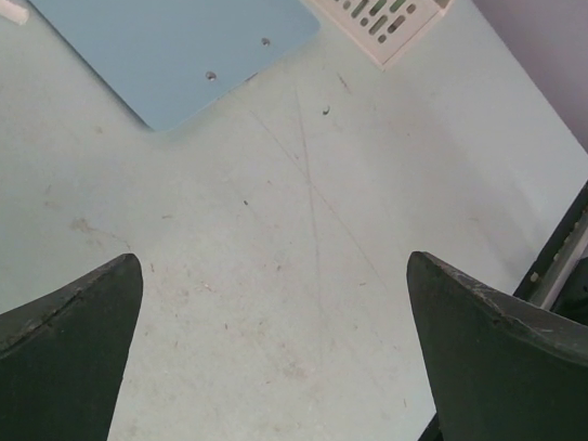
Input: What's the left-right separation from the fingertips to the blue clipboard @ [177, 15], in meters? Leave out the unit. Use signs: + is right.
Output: -0.081
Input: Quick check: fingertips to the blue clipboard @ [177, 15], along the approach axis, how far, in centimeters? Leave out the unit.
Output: 28.9
